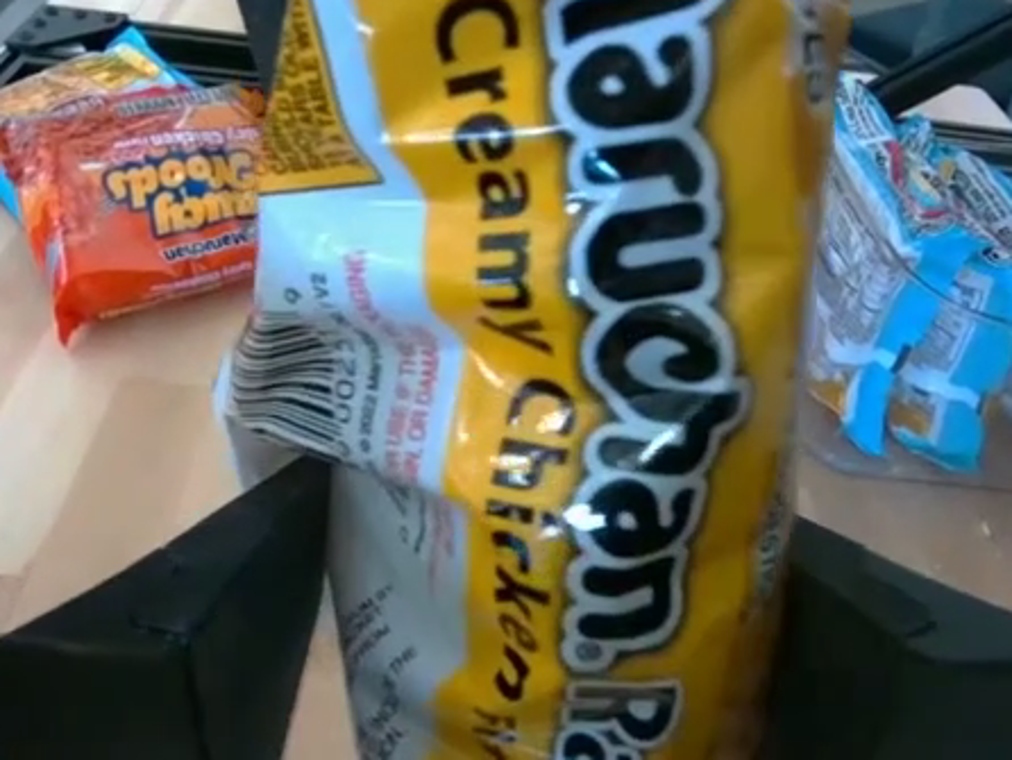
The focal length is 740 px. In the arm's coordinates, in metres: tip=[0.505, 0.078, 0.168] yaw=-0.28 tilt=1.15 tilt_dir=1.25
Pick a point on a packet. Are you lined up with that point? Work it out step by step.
Packet: pixel (600, 330)
Where the gripper would land if lowered straight down: (491, 486)
Error right in the picture ≈ 0.002 m
Error up in the picture ≈ -0.016 m, after correcting for the viewing angle (in raw pixels, the point is above the landing spot)
Picture right, in the arm's axes = (cos(yaw), sin(yaw)) = (cos(-0.28), sin(-0.28)) = (0.961, -0.276)
Picture up, in the arm's axes = (-sin(yaw), cos(yaw)) = (0.276, 0.961)
Move = error right × picture right + error up × picture up = 0.002 × (0.961, -0.276) + (-0.016) × (0.276, 0.961) = (-0.002, -0.016) m
Goal = tip + move = (0.505, 0.078) + (-0.002, -0.016) = (0.503, 0.062) m
Length of the move = √((-0.002)² + (-0.016)²) = 0.016 m
Lined up (within 0.02 m)? 0.016 < 0.02, so yes
